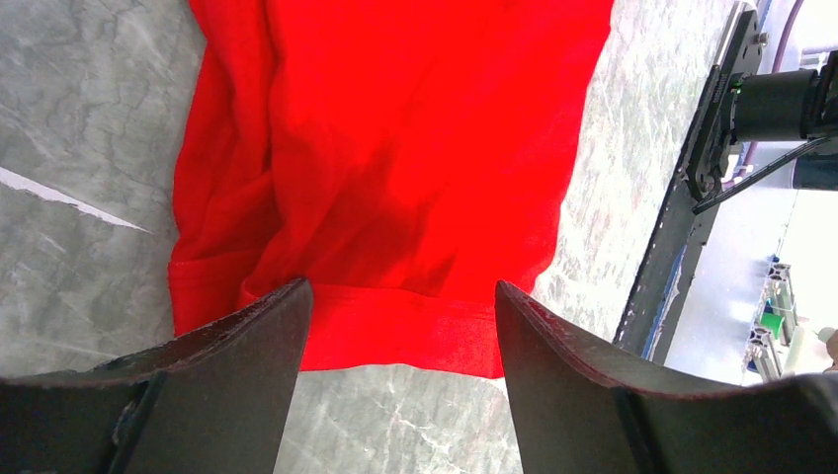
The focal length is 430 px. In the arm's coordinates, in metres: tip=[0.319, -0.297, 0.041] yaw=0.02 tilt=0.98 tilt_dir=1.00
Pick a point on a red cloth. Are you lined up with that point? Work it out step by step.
Red cloth: at (374, 170)
Where the gripper would land if lowered vertically: (371, 280)
Gap right in the image ≈ 0.000 m
Gap up in the image ≈ 0.042 m
Image right, in the arm's axes = (cos(yaw), sin(yaw)) = (cos(0.02), sin(0.02)) = (1.000, 0.020)
Image up, in the arm's axes = (-sin(yaw), cos(yaw)) = (-0.020, 1.000)
Move = gap right × image right + gap up × image up = 0.000 × (1.000, 0.020) + 0.042 × (-0.020, 1.000) = (-0.001, 0.042) m
Target = tip + move = (0.319, -0.297) + (-0.001, 0.042) = (0.318, -0.255) m
Length of the move = √((-0.001)² + 0.042²) = 0.042 m
Lined up (within 0.02 m)? 0.042 ≥ 0.02, so no
